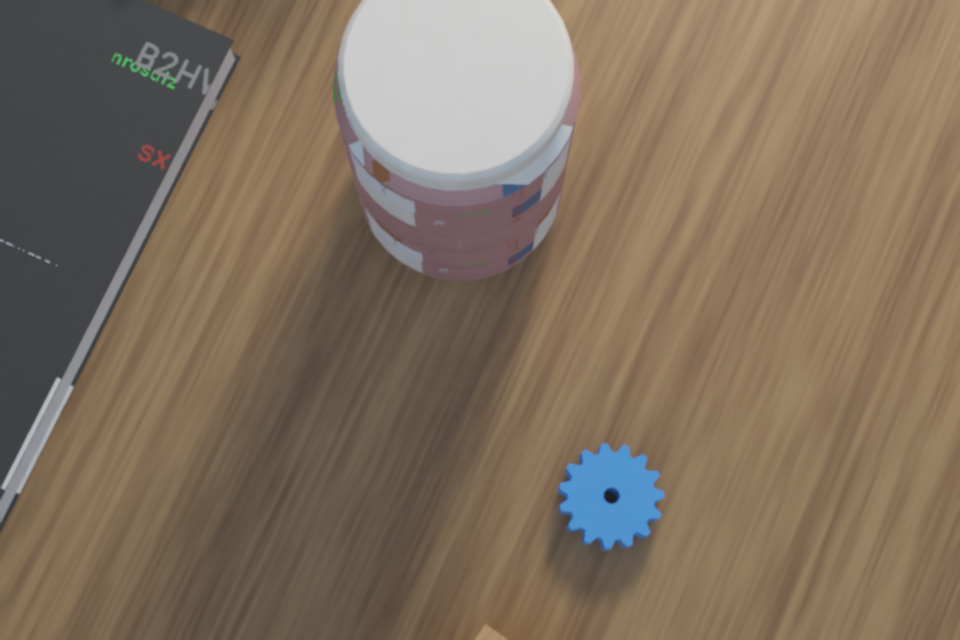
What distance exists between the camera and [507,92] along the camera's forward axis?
1.654ft

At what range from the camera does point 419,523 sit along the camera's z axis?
620 millimetres

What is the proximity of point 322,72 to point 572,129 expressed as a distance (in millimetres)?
163

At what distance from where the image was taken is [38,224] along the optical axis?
0.621 meters

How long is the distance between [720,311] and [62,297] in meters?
0.256

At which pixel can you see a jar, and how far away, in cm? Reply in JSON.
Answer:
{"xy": [457, 128], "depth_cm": 50.2}

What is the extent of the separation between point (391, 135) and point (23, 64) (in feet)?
0.674

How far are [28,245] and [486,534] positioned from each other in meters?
0.208

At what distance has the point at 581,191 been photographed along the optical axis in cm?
64.4

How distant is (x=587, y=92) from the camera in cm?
65.2

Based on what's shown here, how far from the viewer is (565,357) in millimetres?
632

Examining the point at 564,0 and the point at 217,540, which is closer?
the point at 217,540

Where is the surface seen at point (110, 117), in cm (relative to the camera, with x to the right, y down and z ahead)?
(-14.4, -7.9, 62.9)

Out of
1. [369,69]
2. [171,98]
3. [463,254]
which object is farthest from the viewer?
[171,98]

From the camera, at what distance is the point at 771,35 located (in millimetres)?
657

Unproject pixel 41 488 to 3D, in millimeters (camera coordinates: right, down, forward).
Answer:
(-170, 65, 622)

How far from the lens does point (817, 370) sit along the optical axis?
2.071ft

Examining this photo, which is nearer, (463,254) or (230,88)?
(463,254)
